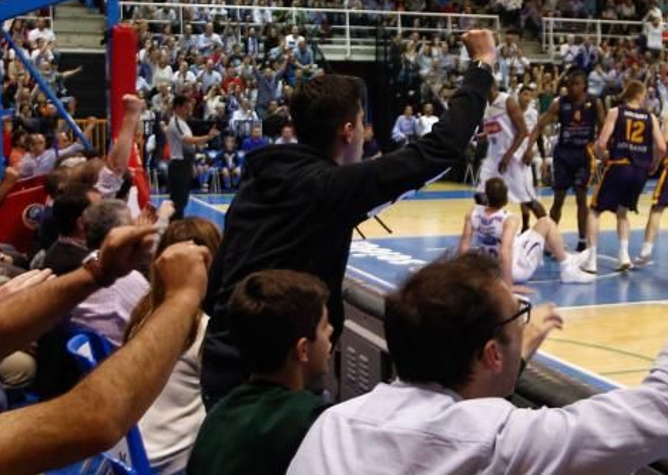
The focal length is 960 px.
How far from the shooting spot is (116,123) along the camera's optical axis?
836 cm

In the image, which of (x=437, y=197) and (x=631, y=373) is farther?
(x=437, y=197)

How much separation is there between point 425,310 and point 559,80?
19.8m

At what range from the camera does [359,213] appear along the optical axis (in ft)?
9.18

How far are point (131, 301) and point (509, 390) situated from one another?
2.30 meters

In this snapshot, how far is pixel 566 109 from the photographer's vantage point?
10.4 meters

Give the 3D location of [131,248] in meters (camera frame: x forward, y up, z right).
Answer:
(2.04, -0.02, -0.43)

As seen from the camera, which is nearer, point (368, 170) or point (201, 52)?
point (368, 170)

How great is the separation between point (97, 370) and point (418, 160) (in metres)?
1.36

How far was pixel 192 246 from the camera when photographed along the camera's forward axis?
1999mm

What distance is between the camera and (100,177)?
5813 mm

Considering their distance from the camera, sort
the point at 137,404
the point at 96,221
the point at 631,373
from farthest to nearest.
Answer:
the point at 631,373 → the point at 96,221 → the point at 137,404

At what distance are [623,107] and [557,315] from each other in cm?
773

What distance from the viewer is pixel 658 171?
38.6 feet

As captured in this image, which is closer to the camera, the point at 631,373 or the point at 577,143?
the point at 631,373

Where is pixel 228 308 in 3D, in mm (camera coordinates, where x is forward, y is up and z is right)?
(2385, -176, -263)

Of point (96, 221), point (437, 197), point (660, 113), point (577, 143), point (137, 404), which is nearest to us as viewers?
point (137, 404)

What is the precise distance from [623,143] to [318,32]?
505 inches

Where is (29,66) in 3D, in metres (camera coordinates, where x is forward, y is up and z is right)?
(8.31, 1.51, -2.70)

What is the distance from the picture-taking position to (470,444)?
66.5 inches

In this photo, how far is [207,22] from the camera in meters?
20.8

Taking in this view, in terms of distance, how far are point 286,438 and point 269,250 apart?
82 centimetres

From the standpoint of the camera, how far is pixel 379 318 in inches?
155
